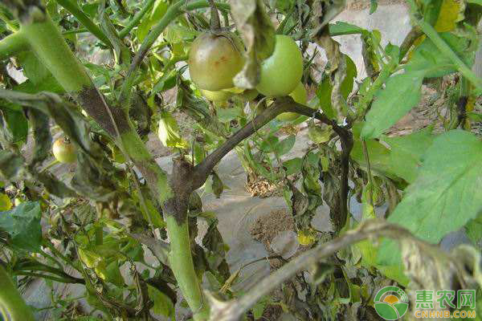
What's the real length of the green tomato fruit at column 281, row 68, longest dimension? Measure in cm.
Best guess, 5.2 cm.
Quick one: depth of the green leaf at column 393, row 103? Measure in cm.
48.2 cm.
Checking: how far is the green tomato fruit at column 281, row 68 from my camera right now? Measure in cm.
The green tomato fruit at column 281, row 68 sits about 51.4 cm away.
